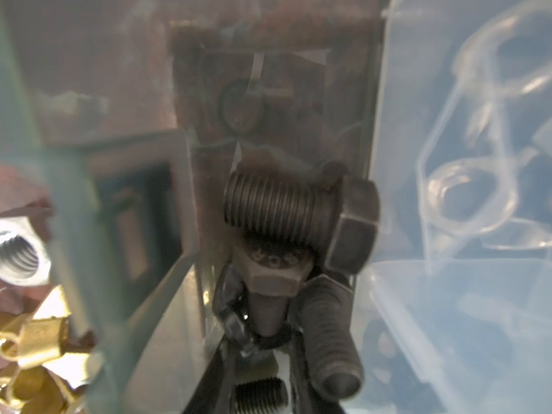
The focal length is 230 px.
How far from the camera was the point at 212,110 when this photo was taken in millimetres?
71

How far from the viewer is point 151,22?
0.210ft

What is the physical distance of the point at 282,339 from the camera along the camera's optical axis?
0.268ft

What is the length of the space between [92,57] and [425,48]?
0.309ft

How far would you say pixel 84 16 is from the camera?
0.063 m

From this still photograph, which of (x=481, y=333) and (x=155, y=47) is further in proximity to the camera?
(x=481, y=333)

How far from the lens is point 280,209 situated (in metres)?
0.064

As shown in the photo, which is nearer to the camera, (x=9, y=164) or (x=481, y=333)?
(x=9, y=164)

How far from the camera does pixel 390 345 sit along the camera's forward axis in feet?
0.320

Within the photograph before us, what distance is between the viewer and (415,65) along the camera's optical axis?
67 mm

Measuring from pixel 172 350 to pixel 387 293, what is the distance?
92 mm

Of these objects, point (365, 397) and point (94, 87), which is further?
point (365, 397)

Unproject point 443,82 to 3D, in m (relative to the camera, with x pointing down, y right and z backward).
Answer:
(-0.032, 0.046, -0.068)

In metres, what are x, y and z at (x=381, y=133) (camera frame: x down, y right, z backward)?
(-0.021, 0.031, -0.073)

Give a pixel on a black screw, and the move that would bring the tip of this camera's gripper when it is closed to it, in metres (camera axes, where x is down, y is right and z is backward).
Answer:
(272, 279), offset (-0.032, 0.007, 0.030)

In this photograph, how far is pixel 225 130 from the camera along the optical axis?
2.87 inches

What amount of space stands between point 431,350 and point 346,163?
0.267 ft

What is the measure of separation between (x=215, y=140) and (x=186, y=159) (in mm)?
12
